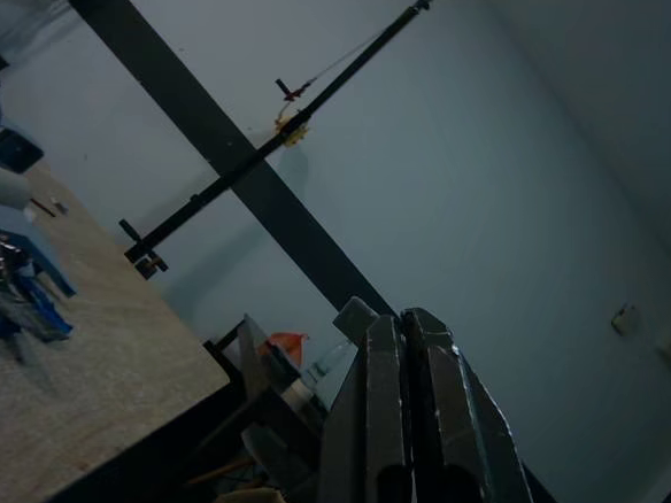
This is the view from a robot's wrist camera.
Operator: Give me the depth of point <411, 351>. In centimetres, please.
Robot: 9.1 centimetres
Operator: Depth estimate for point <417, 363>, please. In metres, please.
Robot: 0.087 metres
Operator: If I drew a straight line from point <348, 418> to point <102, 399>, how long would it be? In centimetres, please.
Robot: 38.1 centimetres
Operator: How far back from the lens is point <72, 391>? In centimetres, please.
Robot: 35.8 centimetres
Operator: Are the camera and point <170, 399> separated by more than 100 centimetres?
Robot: no
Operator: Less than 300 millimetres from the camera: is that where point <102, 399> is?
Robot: no
